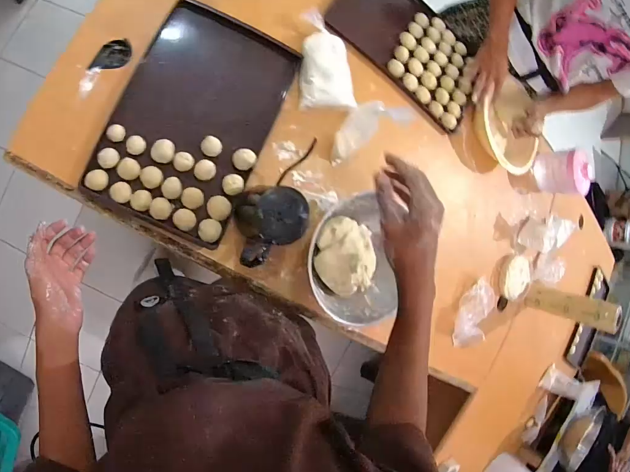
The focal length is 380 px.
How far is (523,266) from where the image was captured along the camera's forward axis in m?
0.892

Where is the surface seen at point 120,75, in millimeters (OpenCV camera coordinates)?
(-291, -255, 493)

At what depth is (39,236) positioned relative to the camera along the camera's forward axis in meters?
0.349

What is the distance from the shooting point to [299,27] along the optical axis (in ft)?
1.947

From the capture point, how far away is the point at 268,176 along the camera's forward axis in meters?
0.612

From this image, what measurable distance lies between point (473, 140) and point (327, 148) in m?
0.390

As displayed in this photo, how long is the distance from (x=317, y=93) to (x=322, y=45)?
89 mm

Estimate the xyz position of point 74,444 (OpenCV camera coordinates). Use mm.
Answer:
(-254, 239, 309)

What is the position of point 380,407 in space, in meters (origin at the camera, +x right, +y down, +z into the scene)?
(0.085, 0.198, 0.407)

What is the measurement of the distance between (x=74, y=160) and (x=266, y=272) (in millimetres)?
364

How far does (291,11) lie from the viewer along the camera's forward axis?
586 millimetres

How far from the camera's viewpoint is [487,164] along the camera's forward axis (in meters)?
0.842

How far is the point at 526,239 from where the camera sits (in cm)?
88.6

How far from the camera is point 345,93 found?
0.634 metres

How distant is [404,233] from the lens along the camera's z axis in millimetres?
420

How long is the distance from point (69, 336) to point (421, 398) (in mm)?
415
